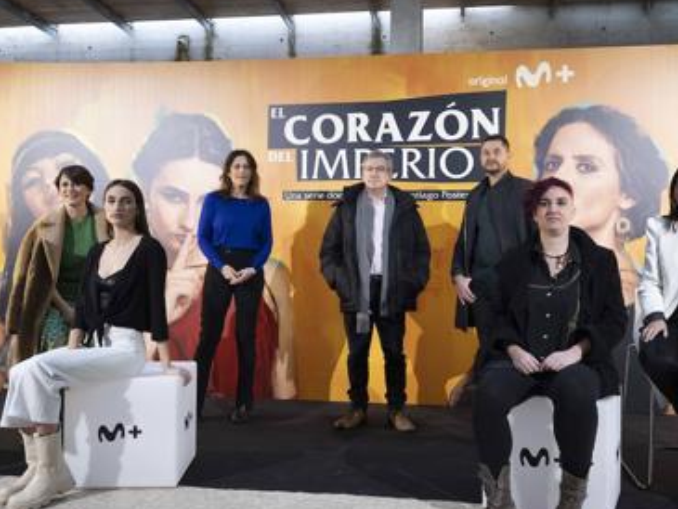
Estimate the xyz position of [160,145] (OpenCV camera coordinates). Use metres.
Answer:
(-1.33, -0.81, 5.52)

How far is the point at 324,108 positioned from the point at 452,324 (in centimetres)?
178

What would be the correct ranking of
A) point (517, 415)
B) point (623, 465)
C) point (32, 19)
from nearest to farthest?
point (517, 415), point (623, 465), point (32, 19)

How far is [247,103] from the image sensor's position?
5.40 meters

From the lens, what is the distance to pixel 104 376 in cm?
315

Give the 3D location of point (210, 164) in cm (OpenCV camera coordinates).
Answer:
(-95, -67, 547)

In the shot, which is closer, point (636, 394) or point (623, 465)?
point (623, 465)

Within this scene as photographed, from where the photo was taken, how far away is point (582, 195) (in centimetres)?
492

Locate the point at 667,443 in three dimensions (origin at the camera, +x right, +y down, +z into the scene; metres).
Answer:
(1.85, 1.06, 4.10)

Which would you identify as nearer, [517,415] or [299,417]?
[517,415]

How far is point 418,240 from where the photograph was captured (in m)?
4.30

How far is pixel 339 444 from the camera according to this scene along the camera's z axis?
398 cm

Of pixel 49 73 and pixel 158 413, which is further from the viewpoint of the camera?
pixel 49 73

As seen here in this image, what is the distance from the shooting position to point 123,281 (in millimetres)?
3212

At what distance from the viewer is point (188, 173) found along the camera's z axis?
549 centimetres

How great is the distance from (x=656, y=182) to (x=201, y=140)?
3.23 meters

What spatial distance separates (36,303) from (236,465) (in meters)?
1.35

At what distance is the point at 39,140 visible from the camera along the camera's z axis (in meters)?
5.67

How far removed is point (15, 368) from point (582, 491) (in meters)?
2.18

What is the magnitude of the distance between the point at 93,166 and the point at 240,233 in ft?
5.65

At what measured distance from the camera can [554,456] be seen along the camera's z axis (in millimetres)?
2786

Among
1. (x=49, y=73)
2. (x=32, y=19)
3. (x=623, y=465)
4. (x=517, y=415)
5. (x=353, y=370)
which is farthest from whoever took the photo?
(x=32, y=19)

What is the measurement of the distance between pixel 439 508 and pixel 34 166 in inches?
165
